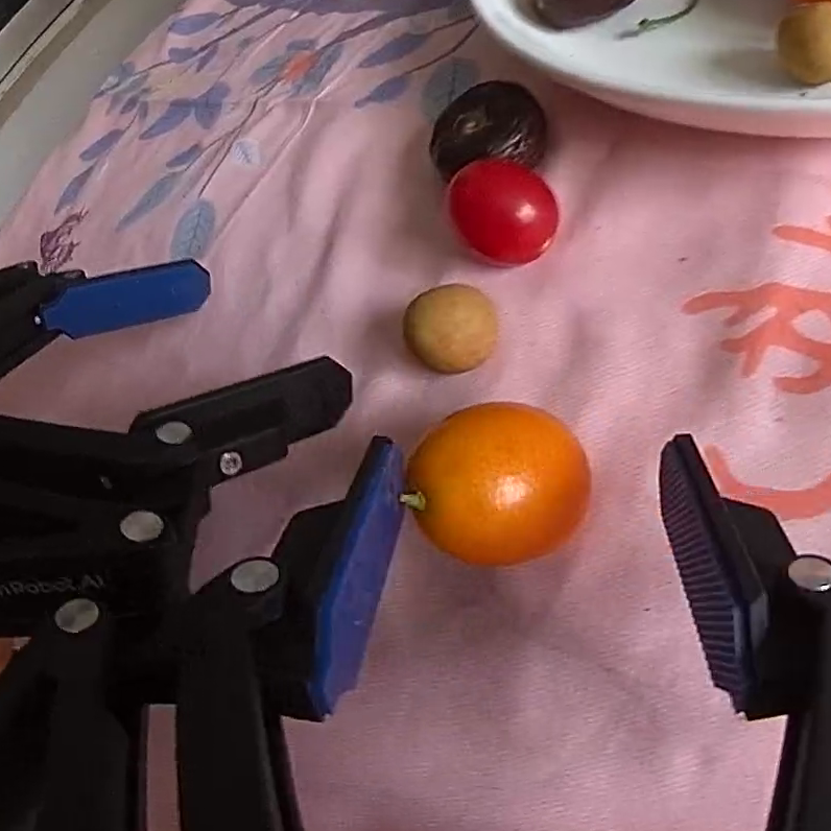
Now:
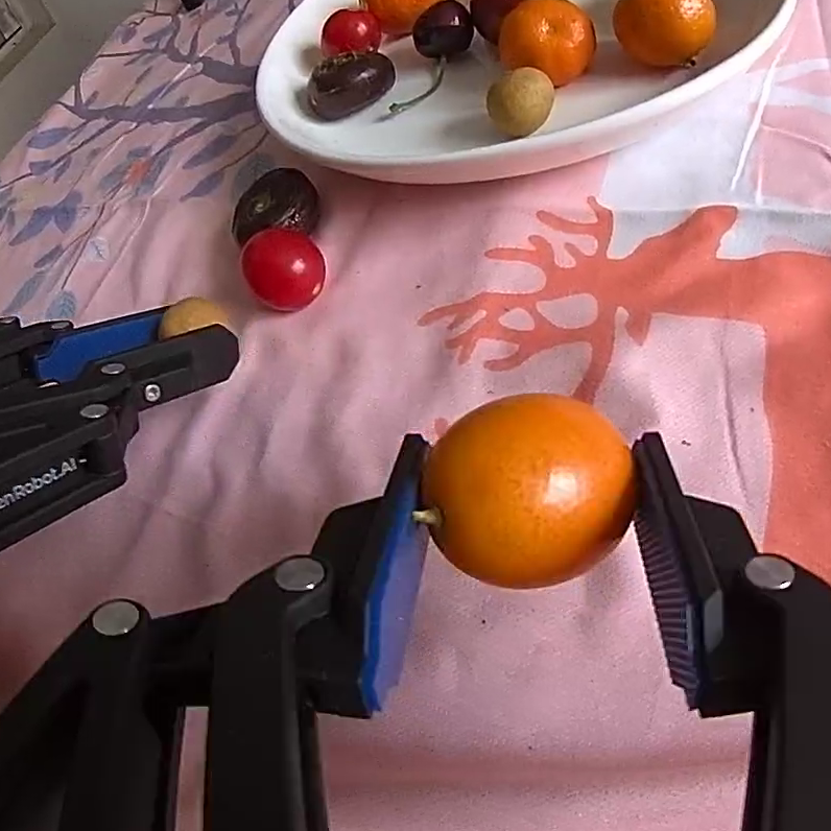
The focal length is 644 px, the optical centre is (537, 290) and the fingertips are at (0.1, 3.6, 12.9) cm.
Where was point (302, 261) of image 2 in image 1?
[530, 206]
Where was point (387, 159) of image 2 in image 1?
[644, 88]
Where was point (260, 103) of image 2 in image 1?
out of view
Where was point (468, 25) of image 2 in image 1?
out of view
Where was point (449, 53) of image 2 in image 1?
out of view
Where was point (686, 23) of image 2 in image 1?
out of view
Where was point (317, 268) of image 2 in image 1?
[550, 217]
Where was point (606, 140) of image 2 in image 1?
out of view
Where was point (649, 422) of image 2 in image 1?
out of view
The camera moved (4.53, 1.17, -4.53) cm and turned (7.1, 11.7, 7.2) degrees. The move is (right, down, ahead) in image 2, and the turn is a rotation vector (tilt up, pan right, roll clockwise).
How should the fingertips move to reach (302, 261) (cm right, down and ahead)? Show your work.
Match in image 1: (530, 206)
Lens distortion: too large to triangulate
Depth by eye ≈ 21.5 cm
Right of the camera ≈ -8.3 cm
Down from the camera ≈ -1.0 cm
From the fingertips = (right, down, depth) − fingertips = (-8.3, -1.0, 21.5) − (0.1, 3.6, 12.9) = (-8.4, -4.6, 8.6) cm
Between the fingers? no
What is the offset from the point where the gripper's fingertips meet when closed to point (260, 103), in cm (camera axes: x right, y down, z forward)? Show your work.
Match in image 1: out of view, so can't triangulate
Depth by eye ≈ 25.5 cm
Right of the camera ≈ -12.1 cm
Down from the camera ≈ -8.2 cm
From the fingertips = (right, down, depth) − fingertips = (-12.1, -8.2, 25.5) − (0.1, 3.6, 12.9) = (-12.2, -11.8, 12.6) cm
Between the fingers? no
